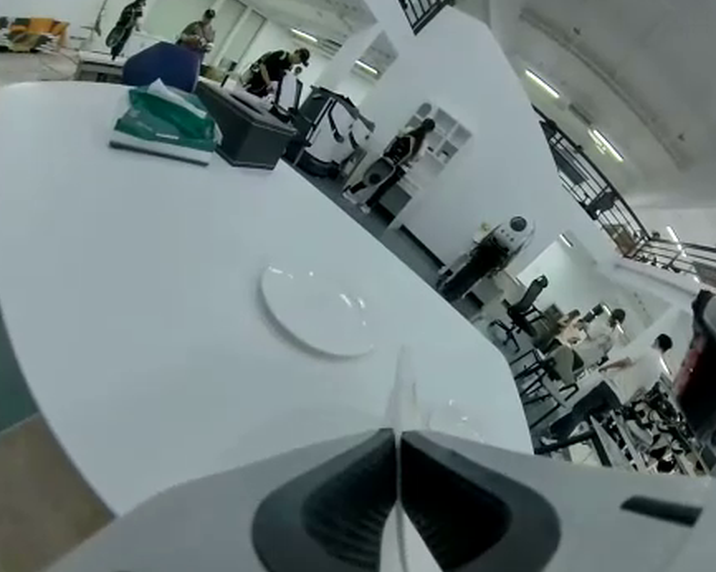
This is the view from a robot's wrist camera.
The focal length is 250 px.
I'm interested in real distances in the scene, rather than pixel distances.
pixel [232, 278] to pixel [366, 257] dist - 279 mm
less depth (pixel [232, 278] vs pixel [318, 136]) - pixel [232, 278]
camera depth of pixel [520, 303] - 3491 mm
pixel [457, 232] or pixel [376, 417] in front - pixel [376, 417]
depth reading for pixel [366, 257] - 482 mm
est. distance pixel [376, 417] to pixel [318, 136] - 3625 mm
